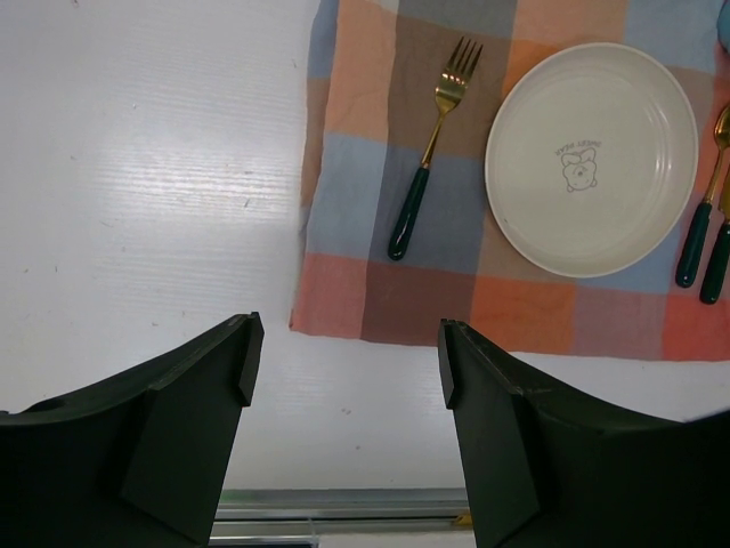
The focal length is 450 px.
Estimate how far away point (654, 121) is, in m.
0.404
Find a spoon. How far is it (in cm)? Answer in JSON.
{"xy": [688, 265], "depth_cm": 43.5}
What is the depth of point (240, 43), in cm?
35.6
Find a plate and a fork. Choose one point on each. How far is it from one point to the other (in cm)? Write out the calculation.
Plate: pixel (591, 156), depth ≈ 40.6 cm
Fork: pixel (457, 73), depth ≈ 37.5 cm
Gap in the image plane ≈ 14.3 cm
Depth gap = 40.6 − 37.5 = 3.1 cm
Straight-line distance = √(gap in the image plane² + depth gap²) = √(14.3² + 3.1²) = 14.6 cm
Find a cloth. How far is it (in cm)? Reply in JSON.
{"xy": [379, 56], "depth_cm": 35.9}
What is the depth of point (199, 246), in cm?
38.1
